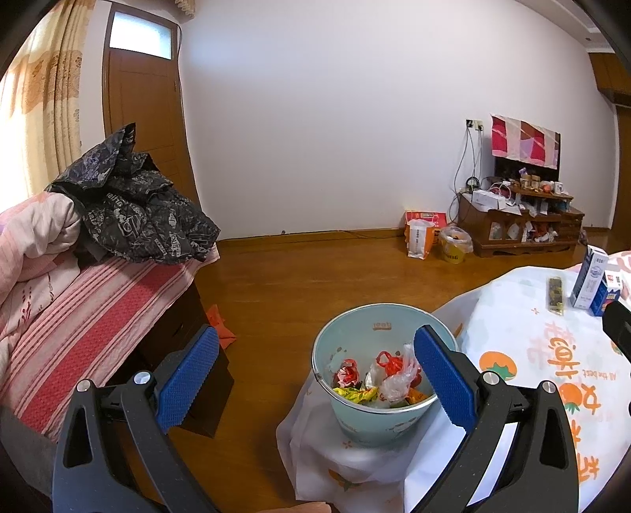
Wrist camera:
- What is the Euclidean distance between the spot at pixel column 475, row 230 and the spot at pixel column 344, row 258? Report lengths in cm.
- 110.2 centimetres or so.
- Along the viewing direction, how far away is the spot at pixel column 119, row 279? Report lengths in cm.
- The camera is 37.1 centimetres from the spot at pixel column 119, row 279.
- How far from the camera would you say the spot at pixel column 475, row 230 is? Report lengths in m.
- 1.647 metres from the camera.
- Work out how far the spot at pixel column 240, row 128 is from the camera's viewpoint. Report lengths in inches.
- Approximately 70.1 inches.
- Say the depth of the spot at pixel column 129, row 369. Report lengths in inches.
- Depth: 15.2 inches.
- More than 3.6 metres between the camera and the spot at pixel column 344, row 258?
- no
